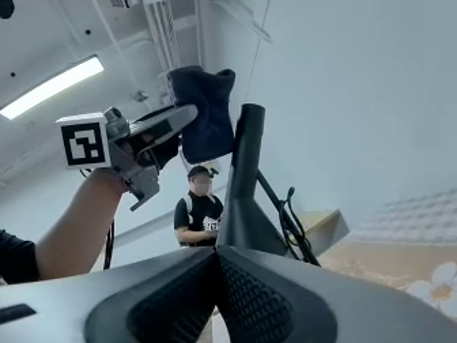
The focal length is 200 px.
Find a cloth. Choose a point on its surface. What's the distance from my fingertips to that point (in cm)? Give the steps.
Where the fingertips would meet: at (203, 241), depth ≈ 10.7 cm
Cloth: at (207, 139), depth ≈ 31.6 cm
Forward = object depth − fingertip depth = 31.6 − 10.7 = 20.9 cm
Right of the fingertips ≈ -0.6 cm
Down from the fingertips ≈ -6.2 cm
Straight-line distance = √(forward² + right² + down²) = √(20.9² + (-0.6)² + (-6.2)²) = 21.8 cm
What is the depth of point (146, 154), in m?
0.301
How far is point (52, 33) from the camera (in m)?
1.696
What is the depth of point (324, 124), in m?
1.243
